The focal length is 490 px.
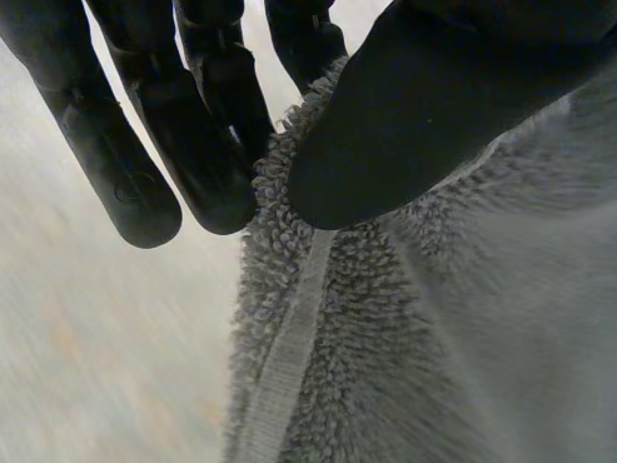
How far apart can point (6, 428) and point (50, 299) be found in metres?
0.158

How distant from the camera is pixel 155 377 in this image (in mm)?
577

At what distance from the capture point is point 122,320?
1.969ft

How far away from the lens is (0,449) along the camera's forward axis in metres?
0.544

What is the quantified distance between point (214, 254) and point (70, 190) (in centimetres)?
22.4

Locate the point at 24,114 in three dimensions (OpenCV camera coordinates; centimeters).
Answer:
(-41.7, -17.2, 69.6)

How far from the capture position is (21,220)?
25.30 inches

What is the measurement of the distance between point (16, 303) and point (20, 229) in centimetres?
10.2

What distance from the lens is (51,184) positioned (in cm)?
66.2

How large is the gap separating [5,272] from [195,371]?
0.288 m

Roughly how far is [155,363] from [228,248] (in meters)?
0.169

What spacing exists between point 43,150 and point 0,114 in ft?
0.312

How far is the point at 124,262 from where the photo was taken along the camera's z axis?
0.627m

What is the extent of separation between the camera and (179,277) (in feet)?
2.040

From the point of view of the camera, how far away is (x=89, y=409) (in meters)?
0.561

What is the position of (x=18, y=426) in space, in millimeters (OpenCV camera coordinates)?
(-343, 230, 553)

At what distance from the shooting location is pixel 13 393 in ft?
1.858

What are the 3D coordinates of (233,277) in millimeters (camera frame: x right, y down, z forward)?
(-96, 59, 624)
